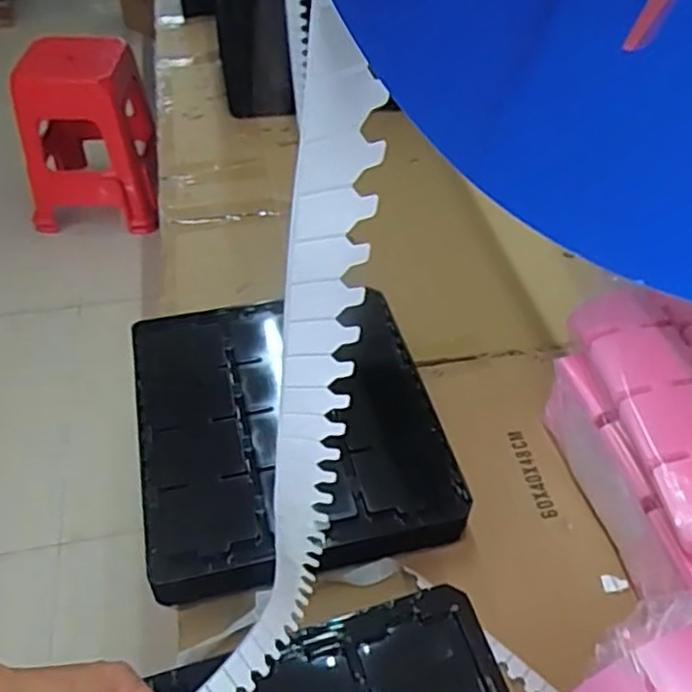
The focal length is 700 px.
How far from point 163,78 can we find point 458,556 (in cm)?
122.4

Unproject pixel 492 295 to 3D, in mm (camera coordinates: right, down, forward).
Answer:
(220, -76, 1051)

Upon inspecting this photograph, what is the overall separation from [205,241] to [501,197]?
1.05 meters

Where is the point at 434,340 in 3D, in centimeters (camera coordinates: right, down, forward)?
(13.7, -0.8, 108.5)

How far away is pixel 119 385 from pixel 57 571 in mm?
619

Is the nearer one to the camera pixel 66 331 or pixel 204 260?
pixel 204 260

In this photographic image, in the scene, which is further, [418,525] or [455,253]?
[455,253]

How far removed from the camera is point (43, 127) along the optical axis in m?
2.10

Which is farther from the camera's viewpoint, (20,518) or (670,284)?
(20,518)

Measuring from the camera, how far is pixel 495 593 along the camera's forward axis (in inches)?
30.28

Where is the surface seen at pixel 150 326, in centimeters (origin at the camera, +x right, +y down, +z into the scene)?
(-26.1, -2.6, 93.2)

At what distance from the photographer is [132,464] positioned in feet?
6.29

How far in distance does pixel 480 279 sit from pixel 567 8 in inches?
36.44

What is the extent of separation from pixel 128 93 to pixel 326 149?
227.5 centimetres

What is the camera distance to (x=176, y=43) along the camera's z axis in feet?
5.36

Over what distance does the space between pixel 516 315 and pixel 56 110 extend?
5.429 feet

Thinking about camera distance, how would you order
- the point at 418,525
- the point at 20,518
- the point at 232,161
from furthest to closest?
1. the point at 20,518
2. the point at 232,161
3. the point at 418,525

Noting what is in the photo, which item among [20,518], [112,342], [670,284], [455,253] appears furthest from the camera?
[112,342]

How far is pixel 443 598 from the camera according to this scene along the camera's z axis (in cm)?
64.0

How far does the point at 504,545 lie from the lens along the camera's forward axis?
31.55 inches

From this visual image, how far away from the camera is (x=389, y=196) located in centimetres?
98.1

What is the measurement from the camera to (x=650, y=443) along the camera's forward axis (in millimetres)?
677

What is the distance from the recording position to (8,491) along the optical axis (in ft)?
6.16
